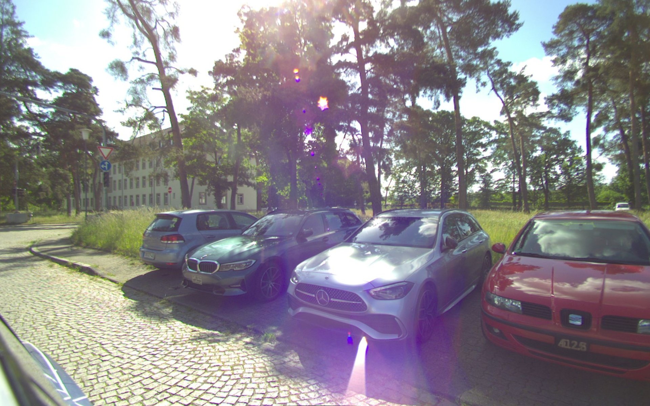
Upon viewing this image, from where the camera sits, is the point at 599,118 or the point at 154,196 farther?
the point at 154,196

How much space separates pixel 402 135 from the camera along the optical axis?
42.5 feet

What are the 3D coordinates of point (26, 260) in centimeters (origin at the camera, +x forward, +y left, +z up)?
(1045, 909, -176)

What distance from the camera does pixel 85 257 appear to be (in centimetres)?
1015

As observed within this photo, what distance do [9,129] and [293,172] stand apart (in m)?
32.4

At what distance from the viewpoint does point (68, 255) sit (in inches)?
418

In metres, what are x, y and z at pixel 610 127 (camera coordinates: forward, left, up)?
(41.58, -35.72, 8.86)

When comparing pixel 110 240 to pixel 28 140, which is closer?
pixel 110 240

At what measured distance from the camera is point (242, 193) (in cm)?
6798

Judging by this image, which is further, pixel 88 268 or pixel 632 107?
pixel 632 107

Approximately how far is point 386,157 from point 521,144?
128 ft

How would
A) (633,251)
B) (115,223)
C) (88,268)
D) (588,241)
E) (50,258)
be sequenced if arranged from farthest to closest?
(115,223) > (50,258) > (88,268) > (588,241) > (633,251)

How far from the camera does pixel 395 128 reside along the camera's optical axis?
13280 millimetres

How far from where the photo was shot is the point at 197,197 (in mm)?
60357

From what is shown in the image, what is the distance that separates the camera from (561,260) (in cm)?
347

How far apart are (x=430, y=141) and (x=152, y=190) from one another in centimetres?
5102

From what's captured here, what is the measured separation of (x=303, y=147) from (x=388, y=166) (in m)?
5.20

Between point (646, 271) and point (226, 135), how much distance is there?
33.3 m

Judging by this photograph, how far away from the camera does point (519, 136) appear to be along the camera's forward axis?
49010 millimetres

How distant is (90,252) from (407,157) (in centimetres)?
1194

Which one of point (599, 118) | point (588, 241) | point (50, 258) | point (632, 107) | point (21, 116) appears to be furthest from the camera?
point (599, 118)

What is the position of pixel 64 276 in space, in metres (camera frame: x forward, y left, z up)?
(7.87, 5.95, -1.69)

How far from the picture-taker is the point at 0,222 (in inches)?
1458
